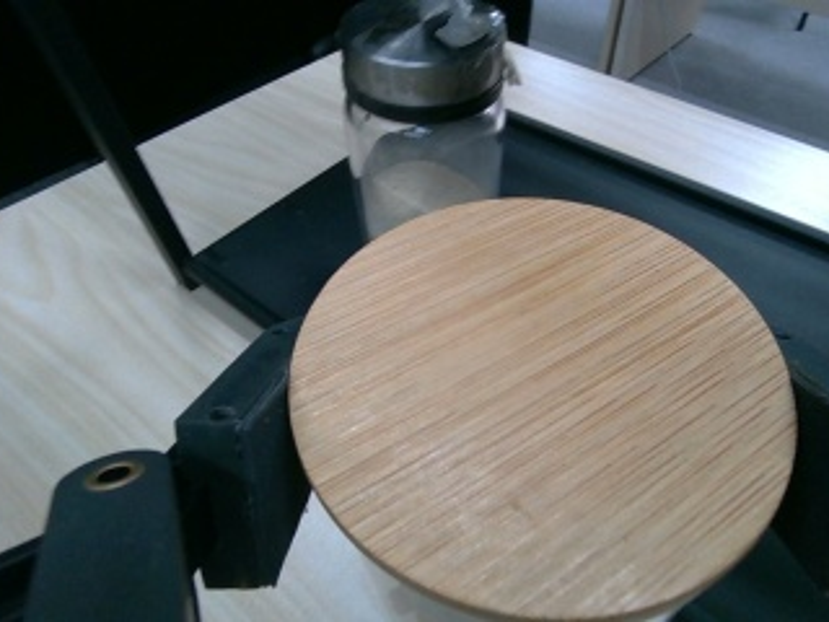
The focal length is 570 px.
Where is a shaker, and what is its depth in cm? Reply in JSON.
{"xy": [426, 112], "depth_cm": 17.8}
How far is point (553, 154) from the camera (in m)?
0.319
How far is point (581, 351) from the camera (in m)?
0.073
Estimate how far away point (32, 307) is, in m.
0.256
